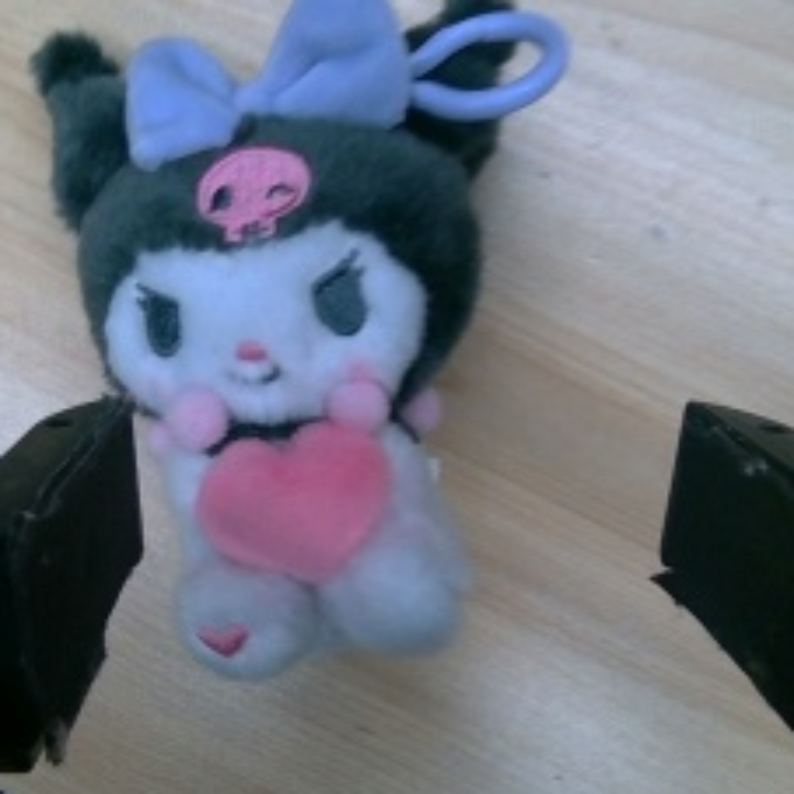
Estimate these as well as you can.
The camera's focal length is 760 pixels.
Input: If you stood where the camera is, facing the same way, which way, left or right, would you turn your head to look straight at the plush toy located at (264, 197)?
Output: left
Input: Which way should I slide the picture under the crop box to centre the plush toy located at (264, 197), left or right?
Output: right
